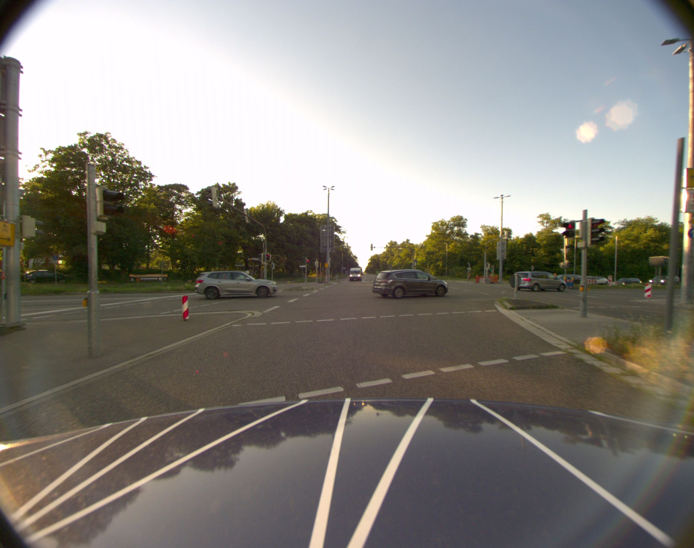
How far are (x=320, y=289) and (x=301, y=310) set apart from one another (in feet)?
36.3

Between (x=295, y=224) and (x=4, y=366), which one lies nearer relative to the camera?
(x=4, y=366)

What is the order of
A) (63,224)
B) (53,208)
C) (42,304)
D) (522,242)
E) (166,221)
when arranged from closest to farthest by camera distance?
1. (42,304)
2. (63,224)
3. (53,208)
4. (166,221)
5. (522,242)

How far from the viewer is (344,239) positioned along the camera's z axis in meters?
73.8

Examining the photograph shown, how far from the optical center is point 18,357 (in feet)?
16.1

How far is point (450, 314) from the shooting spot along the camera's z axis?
9.38 m

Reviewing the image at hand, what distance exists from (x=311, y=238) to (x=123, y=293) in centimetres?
4544

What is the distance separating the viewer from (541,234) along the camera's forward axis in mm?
73509

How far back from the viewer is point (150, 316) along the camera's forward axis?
9437 millimetres

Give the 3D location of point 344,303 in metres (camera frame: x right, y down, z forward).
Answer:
(-0.18, 1.37, 12.31)

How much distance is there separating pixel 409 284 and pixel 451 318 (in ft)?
17.2

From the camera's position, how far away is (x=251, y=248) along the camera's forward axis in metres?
44.5

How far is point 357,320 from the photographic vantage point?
8345 mm

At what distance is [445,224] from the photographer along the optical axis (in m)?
74.9

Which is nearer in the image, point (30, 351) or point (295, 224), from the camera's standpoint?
point (30, 351)

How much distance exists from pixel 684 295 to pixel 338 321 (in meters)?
18.8

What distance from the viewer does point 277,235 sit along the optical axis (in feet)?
151

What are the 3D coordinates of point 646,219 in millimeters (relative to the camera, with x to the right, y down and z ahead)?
(75715, -14411, 61883)

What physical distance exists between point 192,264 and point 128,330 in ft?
94.0

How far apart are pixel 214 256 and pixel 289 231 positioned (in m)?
17.3

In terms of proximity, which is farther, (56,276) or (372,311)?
(56,276)

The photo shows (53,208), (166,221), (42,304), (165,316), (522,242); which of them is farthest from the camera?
(522,242)

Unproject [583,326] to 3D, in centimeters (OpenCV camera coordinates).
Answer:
(687, 145, 711)
